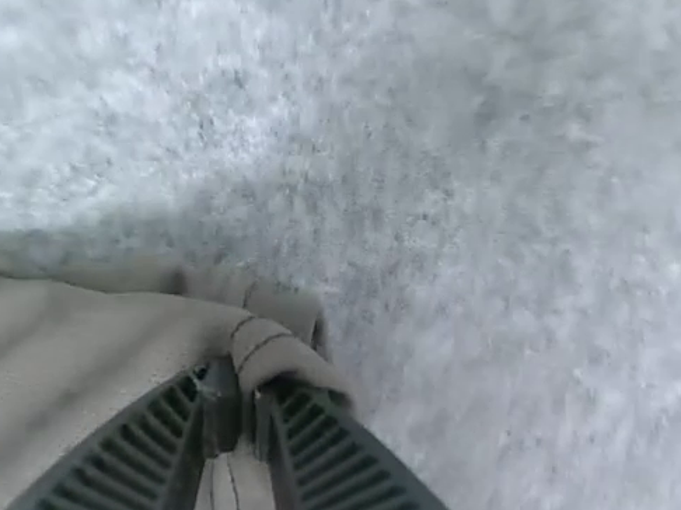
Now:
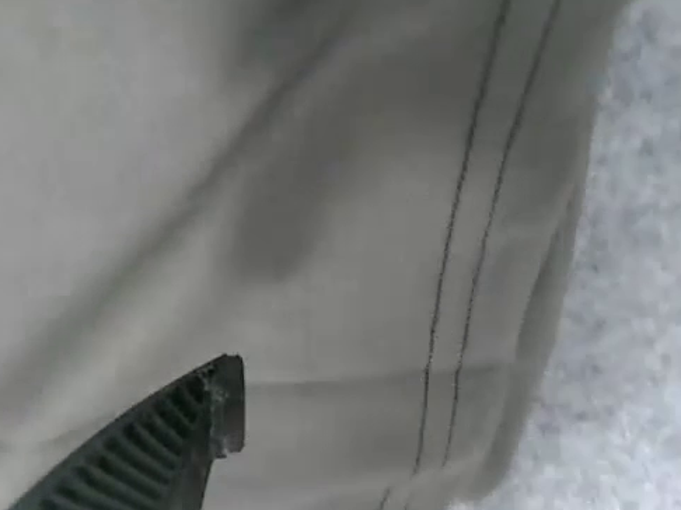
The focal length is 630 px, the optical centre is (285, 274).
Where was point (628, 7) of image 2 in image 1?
[394, 338]
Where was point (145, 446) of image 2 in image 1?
on the gripper
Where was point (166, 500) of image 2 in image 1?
on the gripper
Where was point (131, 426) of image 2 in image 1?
on the gripper
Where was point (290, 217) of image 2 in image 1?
hidden
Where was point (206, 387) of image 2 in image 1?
on the gripper
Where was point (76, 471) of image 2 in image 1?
on the gripper
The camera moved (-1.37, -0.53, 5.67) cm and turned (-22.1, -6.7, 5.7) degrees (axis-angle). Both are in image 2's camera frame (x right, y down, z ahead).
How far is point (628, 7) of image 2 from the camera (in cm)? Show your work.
Match in image 1: (394, 338)
Lens distortion: small
Corrected for the turn = (394, 338) rotated by (22.1, 6.7, -5.7) degrees = (472, 72)
Disparity in x = 472 - 628 = -156 px
Pixels from centre = 472 - 285 = 187 px
Depth = (focal length * move right - pixels from centre * move ahead) / disparity = (630 * (-1.37) - 187 * 5.67) / (-156) = (-863.1 - 1060.29) / (-156) = -1923.39 / (-156) = 12.3 cm
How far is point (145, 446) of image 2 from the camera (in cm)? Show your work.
Match in image 1: it moves with the camera, so can't triangulate
Estimated depth ~ 10.2 cm
